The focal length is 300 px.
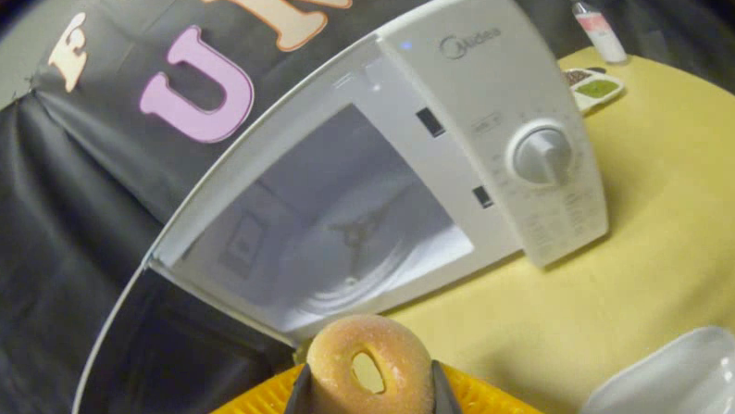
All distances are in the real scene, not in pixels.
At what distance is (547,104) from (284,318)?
366 mm

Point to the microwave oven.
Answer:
(414, 173)

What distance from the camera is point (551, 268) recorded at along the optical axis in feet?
0.766

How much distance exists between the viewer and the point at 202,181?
0.205 metres

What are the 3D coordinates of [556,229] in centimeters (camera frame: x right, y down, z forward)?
(14.6, 1.5, 19.6)

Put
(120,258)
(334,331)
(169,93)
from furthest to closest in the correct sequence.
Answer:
(120,258) > (169,93) > (334,331)

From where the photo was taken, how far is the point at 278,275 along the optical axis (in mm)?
354

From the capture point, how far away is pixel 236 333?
0.945ft

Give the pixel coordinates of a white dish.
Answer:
(668,395)

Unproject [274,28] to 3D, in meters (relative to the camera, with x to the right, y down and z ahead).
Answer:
(-0.182, -0.416, 0.473)

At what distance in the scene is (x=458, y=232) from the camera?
282mm

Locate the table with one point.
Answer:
(664, 219)

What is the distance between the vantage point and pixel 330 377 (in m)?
0.109

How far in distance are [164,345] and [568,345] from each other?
1.202ft

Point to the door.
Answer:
[145,368]

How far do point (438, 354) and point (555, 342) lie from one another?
0.369 ft

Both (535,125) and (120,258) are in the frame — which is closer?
(535,125)

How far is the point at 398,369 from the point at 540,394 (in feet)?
0.490

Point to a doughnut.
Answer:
[370, 393]

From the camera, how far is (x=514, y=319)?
0.222m

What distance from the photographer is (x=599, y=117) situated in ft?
1.033
